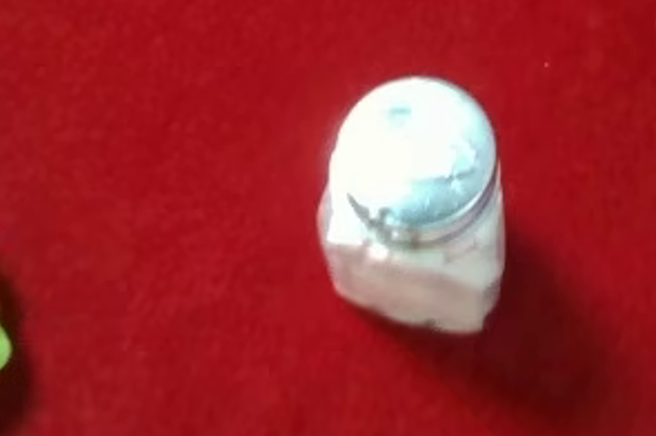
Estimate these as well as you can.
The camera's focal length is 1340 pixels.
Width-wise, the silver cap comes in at 3.1 centimeters.
